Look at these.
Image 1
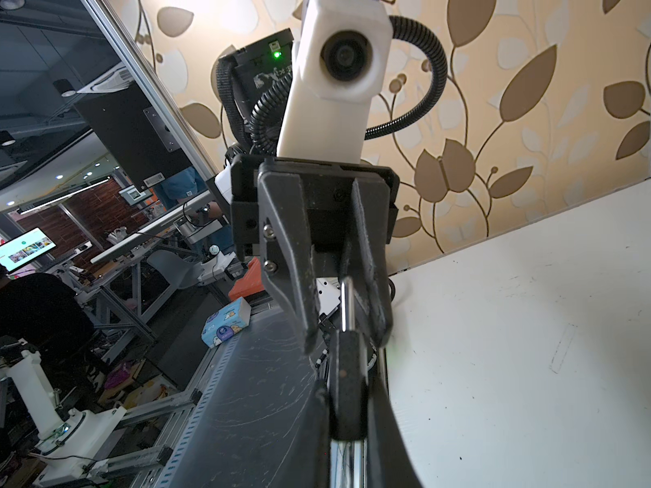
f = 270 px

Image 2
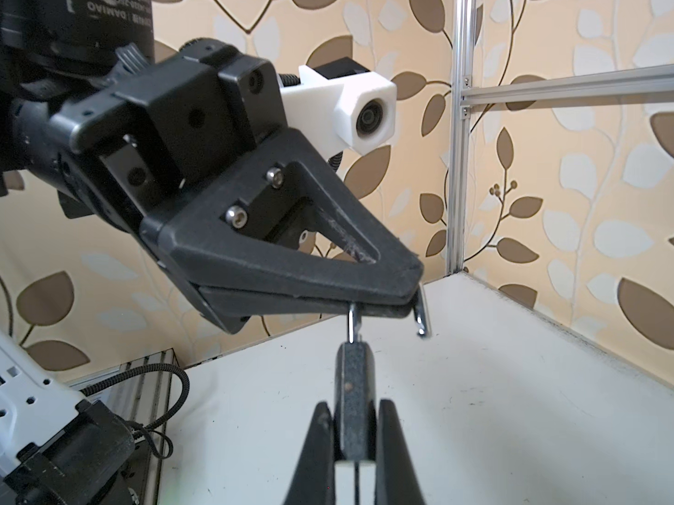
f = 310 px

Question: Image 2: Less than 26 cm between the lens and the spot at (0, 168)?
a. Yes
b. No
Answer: a. Yes

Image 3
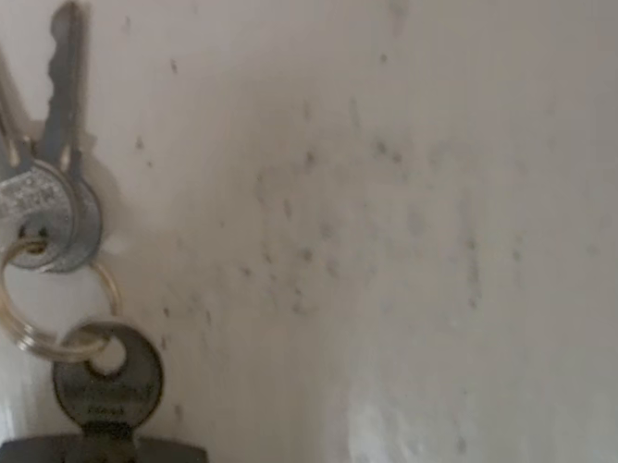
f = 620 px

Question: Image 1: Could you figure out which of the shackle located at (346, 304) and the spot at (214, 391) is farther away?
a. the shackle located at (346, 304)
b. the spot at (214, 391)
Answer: b. the spot at (214, 391)

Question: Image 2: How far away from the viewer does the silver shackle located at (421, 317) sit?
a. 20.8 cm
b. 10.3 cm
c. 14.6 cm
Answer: b. 10.3 cm

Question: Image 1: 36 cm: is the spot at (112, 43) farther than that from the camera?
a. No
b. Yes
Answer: b. Yes

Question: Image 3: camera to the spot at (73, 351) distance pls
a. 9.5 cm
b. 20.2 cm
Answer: a. 9.5 cm

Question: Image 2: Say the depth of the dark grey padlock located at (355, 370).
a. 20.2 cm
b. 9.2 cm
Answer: b. 9.2 cm

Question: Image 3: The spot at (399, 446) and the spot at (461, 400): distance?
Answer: 1.2 cm

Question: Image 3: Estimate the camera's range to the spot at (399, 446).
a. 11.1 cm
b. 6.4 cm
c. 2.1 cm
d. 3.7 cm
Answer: a. 11.1 cm

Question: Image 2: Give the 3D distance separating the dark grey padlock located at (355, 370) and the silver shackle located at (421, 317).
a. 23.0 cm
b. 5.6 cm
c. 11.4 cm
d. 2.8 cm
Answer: d. 2.8 cm

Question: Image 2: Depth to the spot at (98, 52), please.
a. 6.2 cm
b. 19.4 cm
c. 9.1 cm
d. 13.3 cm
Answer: d. 13.3 cm

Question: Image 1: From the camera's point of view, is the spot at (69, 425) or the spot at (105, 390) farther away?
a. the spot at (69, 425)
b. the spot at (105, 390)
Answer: b. the spot at (105, 390)

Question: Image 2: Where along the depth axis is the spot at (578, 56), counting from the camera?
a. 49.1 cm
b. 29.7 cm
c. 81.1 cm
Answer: a. 49.1 cm

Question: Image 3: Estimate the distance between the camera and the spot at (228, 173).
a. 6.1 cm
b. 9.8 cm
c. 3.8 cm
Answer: b. 9.8 cm

